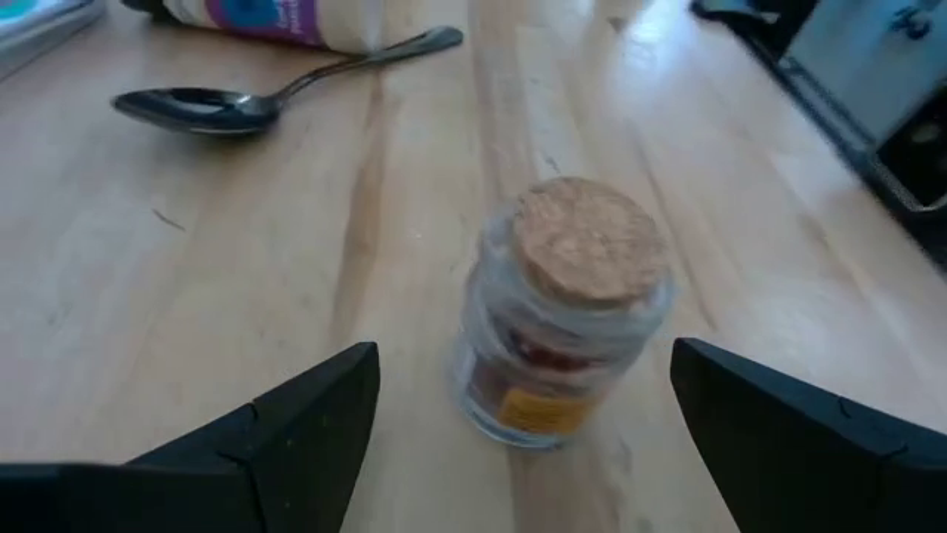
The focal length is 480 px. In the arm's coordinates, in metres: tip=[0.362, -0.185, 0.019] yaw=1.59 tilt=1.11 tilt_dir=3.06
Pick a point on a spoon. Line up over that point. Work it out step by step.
Spoon: at (212, 111)
Going straight down, the gripper lands at: (521, 354)
Gap right in the image ≈ -0.102 m
Gap up in the image ≈ 0.092 m
Image right, in the arm's axes = (cos(yaw), sin(yaw)) = (cos(1.59), sin(1.59)) = (-0.019, 1.000)
Image up, in the arm's axes = (-sin(yaw), cos(yaw)) = (-1.000, -0.019)
Move = gap right × image right + gap up × image up = -0.102 × (-0.019, 1.000) + 0.092 × (-1.000, -0.019) = (-0.090, -0.104) m
Target = tip + move = (0.362, -0.185) + (-0.090, -0.104) = (0.272, -0.289) m
Distance to move = √((-0.090)² + (-0.104)²) = 0.138 m
Already lined up (within 0.02 m)? 0.138 ≥ 0.02, so no
